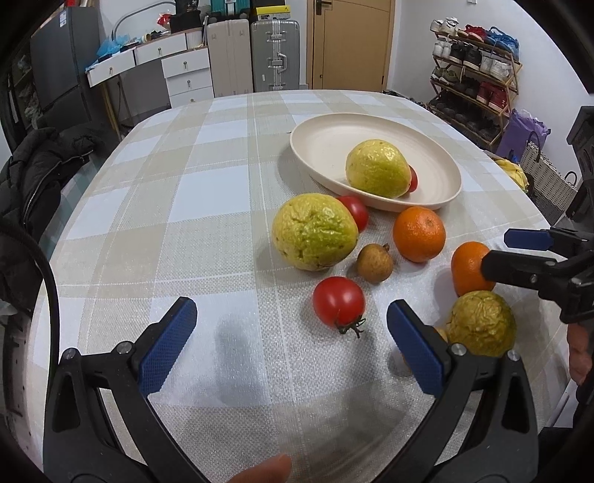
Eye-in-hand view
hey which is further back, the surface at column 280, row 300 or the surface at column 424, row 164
the surface at column 424, row 164

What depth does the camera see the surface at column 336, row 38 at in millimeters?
1777mm

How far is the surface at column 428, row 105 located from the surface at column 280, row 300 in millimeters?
2295mm

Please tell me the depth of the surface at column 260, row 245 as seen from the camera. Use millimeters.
193mm

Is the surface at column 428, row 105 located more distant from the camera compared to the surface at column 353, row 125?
yes

